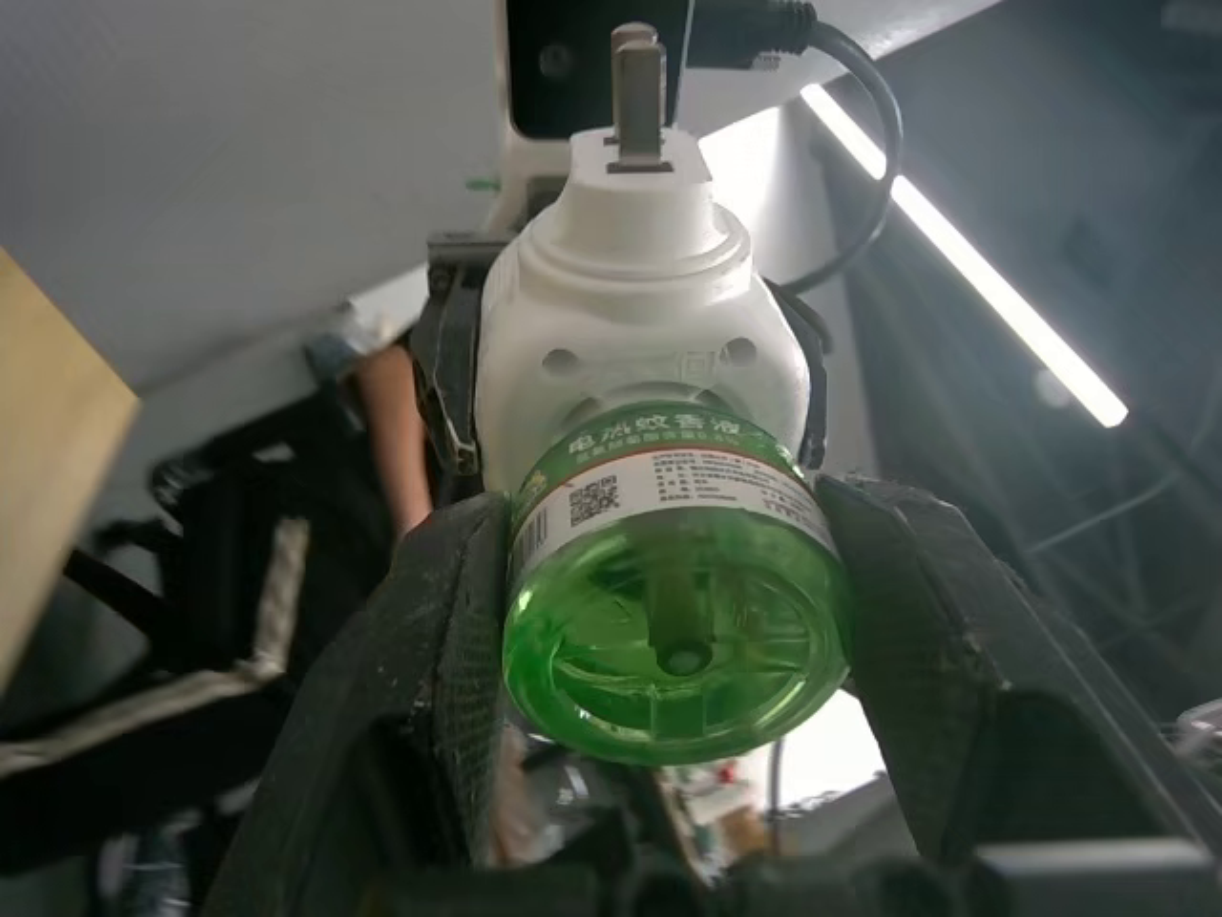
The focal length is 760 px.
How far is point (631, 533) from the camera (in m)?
0.078
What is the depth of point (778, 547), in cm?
7.8
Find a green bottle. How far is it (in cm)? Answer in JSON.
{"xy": [676, 625], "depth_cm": 8.3}
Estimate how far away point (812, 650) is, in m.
0.086
